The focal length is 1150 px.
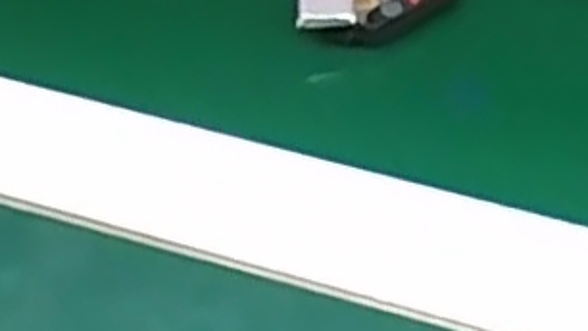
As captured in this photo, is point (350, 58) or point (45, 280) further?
point (350, 58)

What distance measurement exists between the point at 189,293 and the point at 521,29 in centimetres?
14.0

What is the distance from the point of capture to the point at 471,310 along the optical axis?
1.005 feet

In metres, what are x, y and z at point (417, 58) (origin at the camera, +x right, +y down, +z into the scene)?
(0.040, -0.035, 0.370)

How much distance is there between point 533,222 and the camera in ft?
1.045

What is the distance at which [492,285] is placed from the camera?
0.309 metres

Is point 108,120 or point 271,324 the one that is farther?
point 108,120

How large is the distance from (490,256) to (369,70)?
86 mm

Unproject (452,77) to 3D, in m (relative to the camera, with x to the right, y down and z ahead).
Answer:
(0.052, -0.029, 0.376)

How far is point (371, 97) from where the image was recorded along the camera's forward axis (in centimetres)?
38.1

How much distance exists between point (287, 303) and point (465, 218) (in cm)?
5.5

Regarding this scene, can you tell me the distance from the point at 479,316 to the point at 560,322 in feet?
0.070

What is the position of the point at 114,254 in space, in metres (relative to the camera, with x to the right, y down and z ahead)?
(-0.049, 0.024, 0.320)

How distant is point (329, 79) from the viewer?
1.235ft

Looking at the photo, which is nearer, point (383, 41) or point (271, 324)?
point (271, 324)

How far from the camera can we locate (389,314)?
0.310 m

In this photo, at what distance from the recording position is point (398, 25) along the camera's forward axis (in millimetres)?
365

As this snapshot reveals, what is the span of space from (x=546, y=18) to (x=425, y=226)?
0.092m

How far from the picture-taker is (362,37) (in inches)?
14.35

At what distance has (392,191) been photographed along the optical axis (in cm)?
32.5

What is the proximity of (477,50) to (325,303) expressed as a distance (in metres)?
0.108
